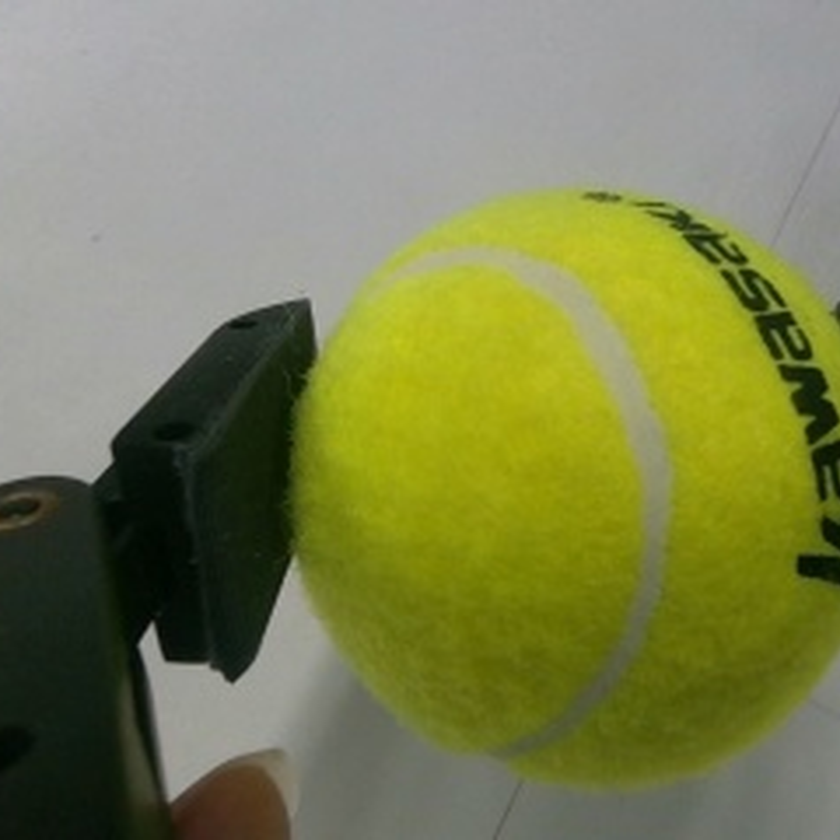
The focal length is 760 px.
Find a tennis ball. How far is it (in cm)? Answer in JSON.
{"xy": [596, 498], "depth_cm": 7.3}
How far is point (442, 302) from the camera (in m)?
0.081
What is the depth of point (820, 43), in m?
0.225
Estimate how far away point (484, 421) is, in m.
0.075
